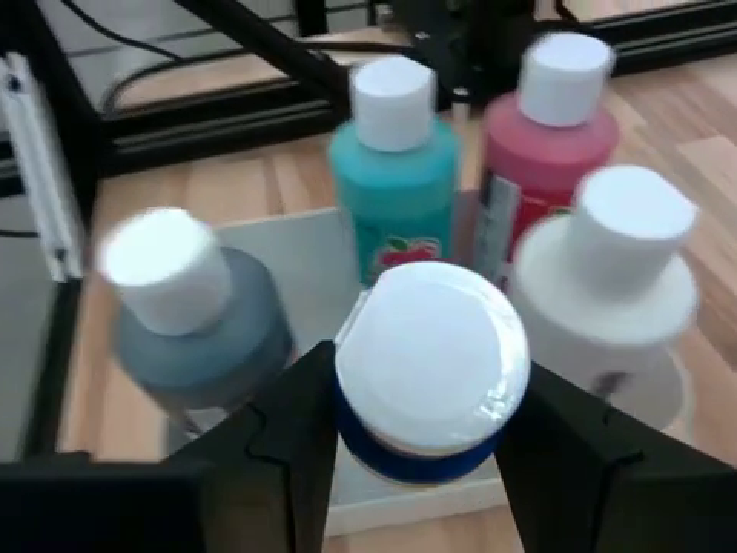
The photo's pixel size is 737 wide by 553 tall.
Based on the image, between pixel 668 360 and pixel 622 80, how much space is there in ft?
1.187

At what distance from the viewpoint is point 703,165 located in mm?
375

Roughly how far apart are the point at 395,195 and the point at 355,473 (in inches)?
5.70

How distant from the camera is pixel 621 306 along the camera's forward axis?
0.437 ft

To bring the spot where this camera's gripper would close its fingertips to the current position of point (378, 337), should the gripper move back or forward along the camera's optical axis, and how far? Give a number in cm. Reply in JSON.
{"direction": "back", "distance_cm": 3.8}

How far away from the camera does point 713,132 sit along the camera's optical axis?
0.400 metres

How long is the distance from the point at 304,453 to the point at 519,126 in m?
0.159

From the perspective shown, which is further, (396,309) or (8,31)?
(8,31)

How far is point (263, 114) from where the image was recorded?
17.01 inches

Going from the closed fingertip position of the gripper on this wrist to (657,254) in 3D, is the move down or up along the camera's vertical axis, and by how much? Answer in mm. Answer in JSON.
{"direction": "up", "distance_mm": 24}

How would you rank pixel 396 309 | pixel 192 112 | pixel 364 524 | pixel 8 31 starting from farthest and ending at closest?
pixel 192 112 → pixel 8 31 → pixel 364 524 → pixel 396 309

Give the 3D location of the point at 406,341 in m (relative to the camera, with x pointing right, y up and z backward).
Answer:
(0.005, -0.009, -0.070)

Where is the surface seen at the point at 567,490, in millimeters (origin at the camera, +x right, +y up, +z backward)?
(28, -30, -69)

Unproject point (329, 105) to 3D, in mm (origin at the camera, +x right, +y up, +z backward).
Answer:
(-34, 149, -434)

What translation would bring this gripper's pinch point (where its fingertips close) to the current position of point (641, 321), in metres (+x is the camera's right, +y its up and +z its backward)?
(0.062, 0.007, -0.023)

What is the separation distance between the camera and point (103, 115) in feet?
1.436

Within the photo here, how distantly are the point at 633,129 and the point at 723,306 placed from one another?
7.03 inches

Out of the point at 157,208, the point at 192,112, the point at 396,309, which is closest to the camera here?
the point at 396,309

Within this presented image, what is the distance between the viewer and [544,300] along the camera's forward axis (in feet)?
0.455

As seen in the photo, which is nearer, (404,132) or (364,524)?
(404,132)

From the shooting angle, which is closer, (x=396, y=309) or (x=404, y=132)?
(x=396, y=309)

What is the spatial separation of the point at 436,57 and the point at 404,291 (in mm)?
434

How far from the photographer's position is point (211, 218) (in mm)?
375

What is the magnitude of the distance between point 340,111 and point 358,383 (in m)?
0.395

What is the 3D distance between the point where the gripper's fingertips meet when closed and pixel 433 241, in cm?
9.7

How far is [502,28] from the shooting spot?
0.406 meters

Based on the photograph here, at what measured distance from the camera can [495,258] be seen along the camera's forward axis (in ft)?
0.768
